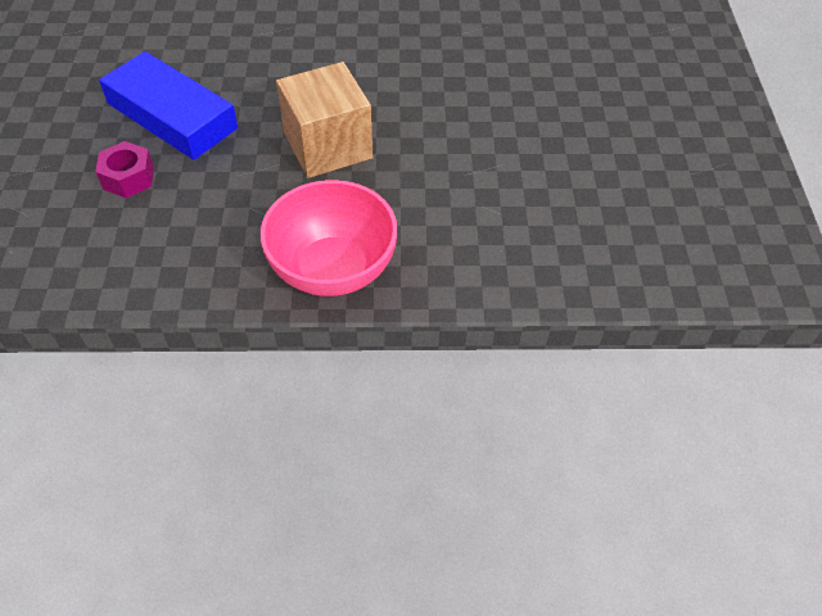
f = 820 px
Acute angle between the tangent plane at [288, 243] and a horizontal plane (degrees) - 49°
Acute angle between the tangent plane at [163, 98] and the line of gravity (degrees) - 90°
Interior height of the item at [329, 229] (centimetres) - 3.1 cm
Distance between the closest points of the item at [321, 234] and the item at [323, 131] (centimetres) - 4.0 cm
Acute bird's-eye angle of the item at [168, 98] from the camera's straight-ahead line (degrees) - 52°
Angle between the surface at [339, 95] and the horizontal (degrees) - 0°
